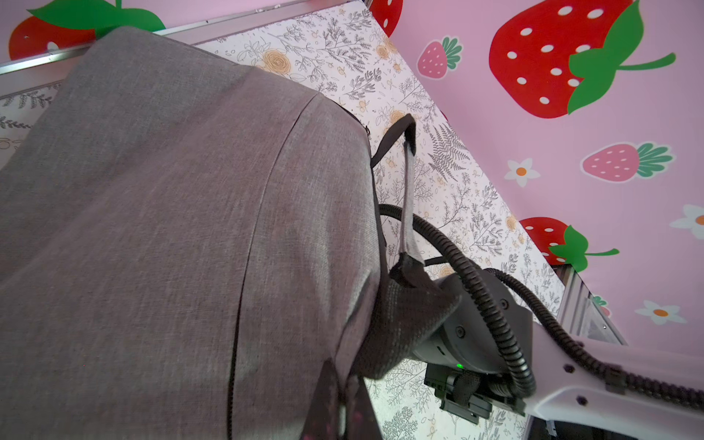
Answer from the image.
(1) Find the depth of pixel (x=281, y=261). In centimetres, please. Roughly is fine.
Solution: Roughly 13 centimetres.
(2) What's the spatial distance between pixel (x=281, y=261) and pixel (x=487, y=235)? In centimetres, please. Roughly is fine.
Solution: I get 45 centimetres.
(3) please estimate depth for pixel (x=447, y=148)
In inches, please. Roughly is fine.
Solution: Somewhere near 19 inches.
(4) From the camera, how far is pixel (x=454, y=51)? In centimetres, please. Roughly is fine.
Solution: Looks like 49 centimetres.
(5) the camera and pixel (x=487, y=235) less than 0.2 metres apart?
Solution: No.
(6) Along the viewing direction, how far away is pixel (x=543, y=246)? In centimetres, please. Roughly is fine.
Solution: It's roughly 57 centimetres from the lens.
